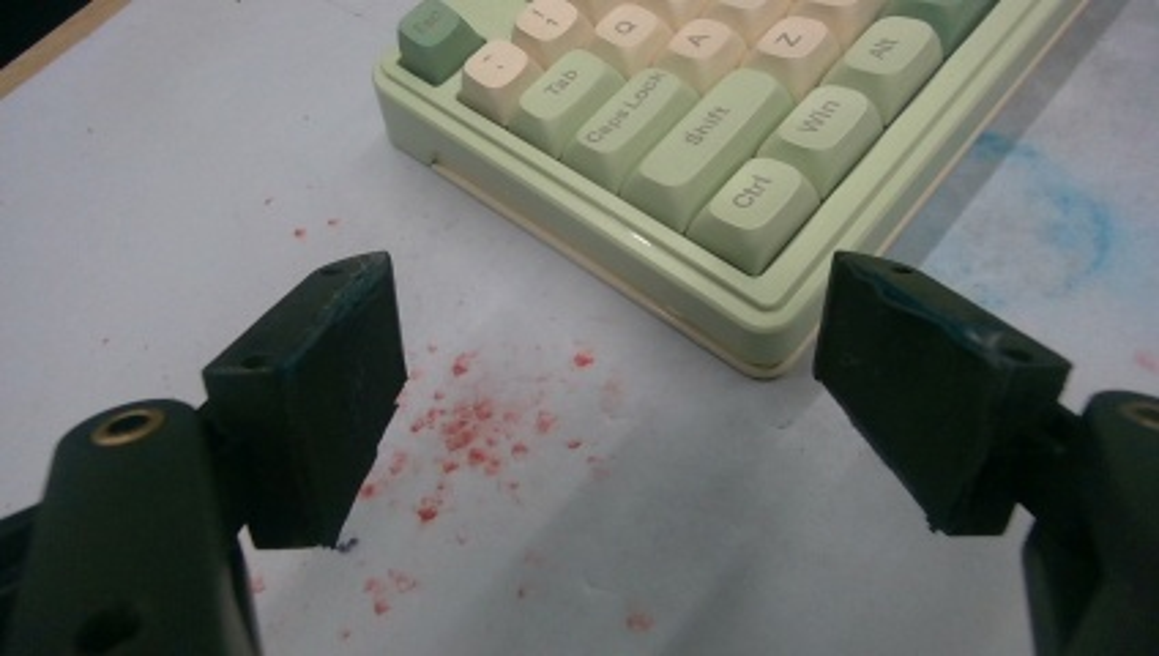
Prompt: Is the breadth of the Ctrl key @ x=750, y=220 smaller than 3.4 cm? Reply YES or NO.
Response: YES

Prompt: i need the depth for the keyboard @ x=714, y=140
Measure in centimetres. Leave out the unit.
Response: 12.6

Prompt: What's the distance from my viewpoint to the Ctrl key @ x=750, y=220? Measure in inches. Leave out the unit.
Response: 4.6

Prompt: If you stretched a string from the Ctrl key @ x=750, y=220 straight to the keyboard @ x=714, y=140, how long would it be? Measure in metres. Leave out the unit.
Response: 0.022

